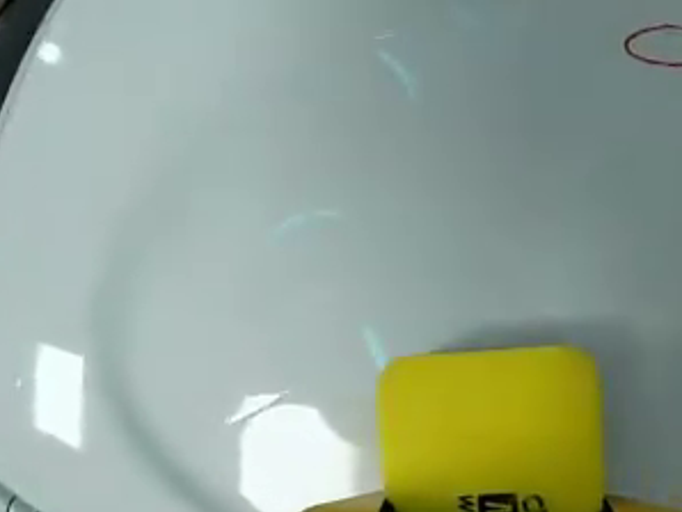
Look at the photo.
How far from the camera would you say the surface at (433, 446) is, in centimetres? 9.2 cm
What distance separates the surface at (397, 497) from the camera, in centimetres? 9.2 cm
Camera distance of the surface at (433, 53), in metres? 0.151 m
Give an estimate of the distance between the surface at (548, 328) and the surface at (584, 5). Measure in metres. 0.114 m
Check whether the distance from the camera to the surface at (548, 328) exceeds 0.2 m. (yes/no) No
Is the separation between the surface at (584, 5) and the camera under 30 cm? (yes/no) Yes
